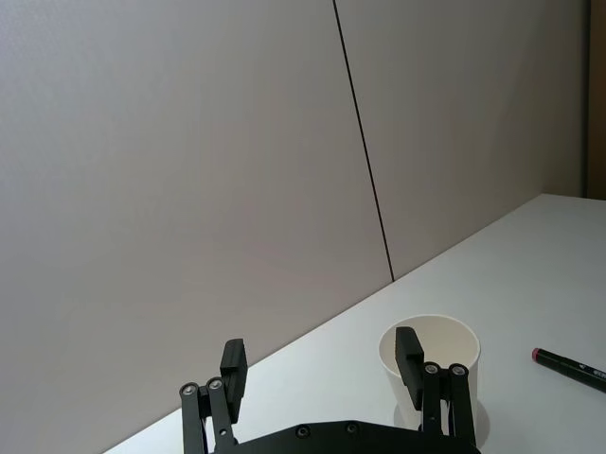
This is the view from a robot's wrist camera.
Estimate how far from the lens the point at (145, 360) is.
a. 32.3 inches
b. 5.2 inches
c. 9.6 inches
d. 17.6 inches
d. 17.6 inches

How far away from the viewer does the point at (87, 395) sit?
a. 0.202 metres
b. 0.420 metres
b. 0.420 metres

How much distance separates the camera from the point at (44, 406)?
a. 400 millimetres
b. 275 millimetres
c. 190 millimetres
a. 400 millimetres

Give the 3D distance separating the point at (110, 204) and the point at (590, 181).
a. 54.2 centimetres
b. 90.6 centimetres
b. 90.6 centimetres

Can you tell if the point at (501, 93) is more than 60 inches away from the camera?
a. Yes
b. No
b. No

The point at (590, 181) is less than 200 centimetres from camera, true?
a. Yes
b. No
a. Yes

